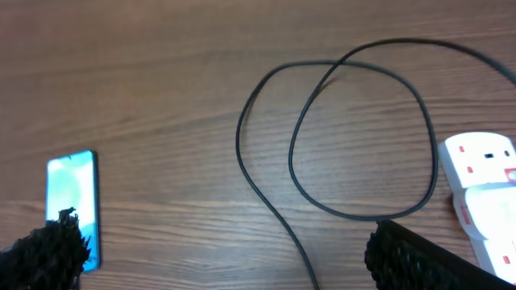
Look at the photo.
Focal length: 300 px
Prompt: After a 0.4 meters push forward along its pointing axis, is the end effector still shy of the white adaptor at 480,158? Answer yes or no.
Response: No

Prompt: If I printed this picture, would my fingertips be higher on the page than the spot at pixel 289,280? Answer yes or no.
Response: Yes

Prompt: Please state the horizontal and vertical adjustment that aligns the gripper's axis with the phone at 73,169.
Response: Left: 0.225 meters, down: 0.154 meters

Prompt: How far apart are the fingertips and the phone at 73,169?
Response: 0.387 meters

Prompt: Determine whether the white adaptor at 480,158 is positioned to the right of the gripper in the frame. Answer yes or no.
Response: Yes

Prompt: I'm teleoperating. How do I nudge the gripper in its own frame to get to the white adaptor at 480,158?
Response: Right: 0.257 meters, down: 0.086 meters, forward: 0.193 meters

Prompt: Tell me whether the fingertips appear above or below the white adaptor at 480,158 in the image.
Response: Below

